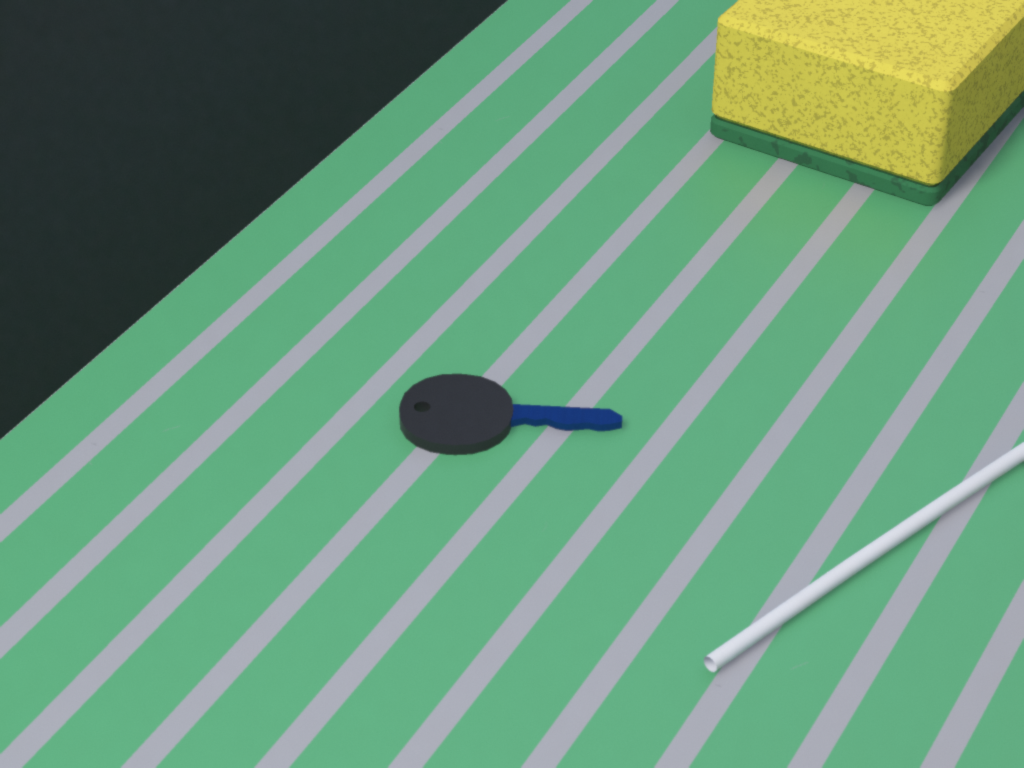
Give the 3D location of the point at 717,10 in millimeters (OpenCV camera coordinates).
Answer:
(64, -116, 705)

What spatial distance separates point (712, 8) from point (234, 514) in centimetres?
26.9

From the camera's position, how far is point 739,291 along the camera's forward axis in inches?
23.11

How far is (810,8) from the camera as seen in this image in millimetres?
626

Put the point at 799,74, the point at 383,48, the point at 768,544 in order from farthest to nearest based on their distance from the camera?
1. the point at 383,48
2. the point at 799,74
3. the point at 768,544

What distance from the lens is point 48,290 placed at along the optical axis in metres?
0.804

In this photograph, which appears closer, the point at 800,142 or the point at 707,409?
the point at 707,409

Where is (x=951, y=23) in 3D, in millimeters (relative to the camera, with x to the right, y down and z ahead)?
(120, -98, 620)

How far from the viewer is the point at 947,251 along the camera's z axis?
602mm

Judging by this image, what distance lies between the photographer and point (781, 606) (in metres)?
0.489

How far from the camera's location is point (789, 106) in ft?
2.050

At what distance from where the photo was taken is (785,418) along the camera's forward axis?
0.546 meters

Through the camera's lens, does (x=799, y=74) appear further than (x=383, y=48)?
No

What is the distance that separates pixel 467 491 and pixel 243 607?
0.062m

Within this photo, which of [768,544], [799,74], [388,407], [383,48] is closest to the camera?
[768,544]

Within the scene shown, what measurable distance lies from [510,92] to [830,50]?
0.102 meters

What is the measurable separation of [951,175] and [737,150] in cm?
6.0

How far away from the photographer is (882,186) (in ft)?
2.040

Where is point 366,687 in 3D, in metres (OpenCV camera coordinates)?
(-0.030, 0.063, 0.475)

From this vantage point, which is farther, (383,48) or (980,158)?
(383,48)

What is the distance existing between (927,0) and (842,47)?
1.47 inches

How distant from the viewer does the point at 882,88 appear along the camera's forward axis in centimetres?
60.5

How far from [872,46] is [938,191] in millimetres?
43
